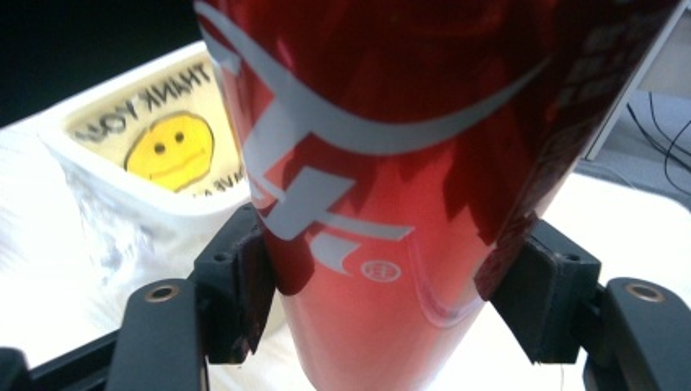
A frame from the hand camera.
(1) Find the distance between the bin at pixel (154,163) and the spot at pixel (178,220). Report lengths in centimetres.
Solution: ~15.0cm
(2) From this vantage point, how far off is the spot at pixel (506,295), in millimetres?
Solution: ~84mm
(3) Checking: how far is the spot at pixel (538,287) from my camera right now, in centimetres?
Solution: ~7.3cm
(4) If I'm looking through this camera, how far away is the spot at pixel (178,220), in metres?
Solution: ~0.161m
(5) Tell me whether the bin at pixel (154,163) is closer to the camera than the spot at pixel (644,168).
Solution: yep
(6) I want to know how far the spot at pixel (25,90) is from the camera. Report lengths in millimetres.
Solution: ~818mm
